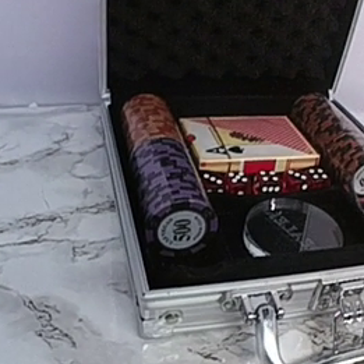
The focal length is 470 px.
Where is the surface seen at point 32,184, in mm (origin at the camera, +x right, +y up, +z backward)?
(-106, -1, -325)

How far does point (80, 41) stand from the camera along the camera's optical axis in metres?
0.426

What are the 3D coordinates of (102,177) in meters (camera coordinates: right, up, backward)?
(-0.058, 0.003, -0.338)

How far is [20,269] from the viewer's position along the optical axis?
0.255 meters

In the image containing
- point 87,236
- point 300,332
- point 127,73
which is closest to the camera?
point 300,332

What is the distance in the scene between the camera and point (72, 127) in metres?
0.401

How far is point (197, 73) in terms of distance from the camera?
37.8 cm

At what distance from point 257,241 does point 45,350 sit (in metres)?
0.132

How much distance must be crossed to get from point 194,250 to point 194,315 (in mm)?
51

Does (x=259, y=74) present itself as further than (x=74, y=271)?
Yes

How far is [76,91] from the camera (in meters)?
0.454

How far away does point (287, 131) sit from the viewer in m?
0.358

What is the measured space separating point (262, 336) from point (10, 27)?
0.361 meters

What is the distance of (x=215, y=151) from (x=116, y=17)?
0.120 m

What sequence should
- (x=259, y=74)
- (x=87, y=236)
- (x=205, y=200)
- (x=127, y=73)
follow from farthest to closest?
(x=259, y=74) → (x=127, y=73) → (x=87, y=236) → (x=205, y=200)

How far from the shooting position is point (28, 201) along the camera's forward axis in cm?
30.9

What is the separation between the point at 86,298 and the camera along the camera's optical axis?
241mm

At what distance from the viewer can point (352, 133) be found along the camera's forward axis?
32.8cm

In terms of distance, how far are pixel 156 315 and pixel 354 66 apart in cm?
37.7

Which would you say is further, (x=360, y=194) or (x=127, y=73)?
(x=127, y=73)

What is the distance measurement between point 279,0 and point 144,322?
26.0 cm

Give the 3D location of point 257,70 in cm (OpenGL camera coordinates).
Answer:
(6.3, 9.3, -38.5)

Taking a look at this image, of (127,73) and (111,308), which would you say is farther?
(127,73)
